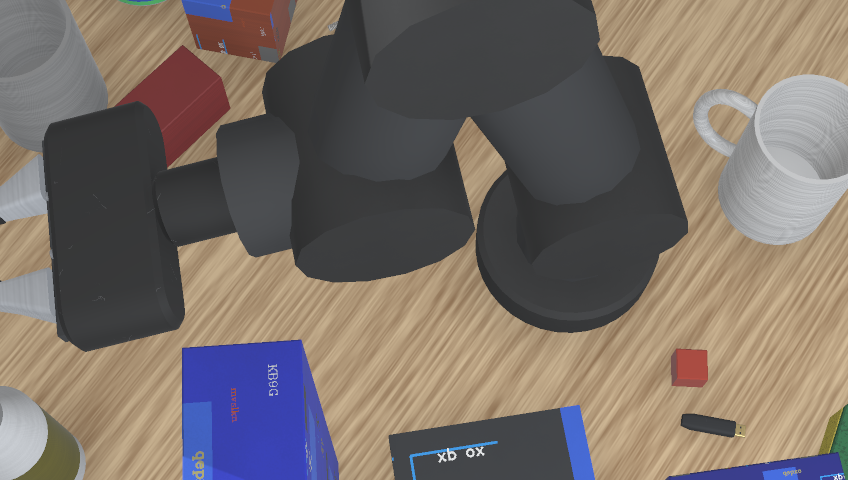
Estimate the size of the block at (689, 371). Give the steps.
Real size ≈ 2.4 cm
Edges: (689, 349), (689, 386)
Size in the image = 386 - 349 = 37 px
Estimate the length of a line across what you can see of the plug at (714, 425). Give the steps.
Real size ≈ 4.3 cm
Edges: (681, 419), (745, 431)
Size in the image = √((745 - 681)² + (431 - 419)²) = 65 px
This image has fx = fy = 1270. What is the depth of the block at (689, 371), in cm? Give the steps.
Depth = focal length × real size / size in the image = 1270 × 2.4 / 37 = 82.4 cm
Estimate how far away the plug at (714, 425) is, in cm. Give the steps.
Depth = focal length × real size / size in the image = 1270 × 4.3 / 65 = 84.0 cm
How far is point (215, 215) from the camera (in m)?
0.65
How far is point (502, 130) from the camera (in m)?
0.60
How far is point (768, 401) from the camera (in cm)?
83.6
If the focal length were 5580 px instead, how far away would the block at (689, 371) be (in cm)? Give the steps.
Depth = focal length × real size / size in the image = 5580 × 2.4 / 37 = 361.9 cm
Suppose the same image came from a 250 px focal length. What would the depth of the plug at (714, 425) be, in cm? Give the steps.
Depth = focal length × real size / size in the image = 250 × 4.3 / 65 = 16.5 cm
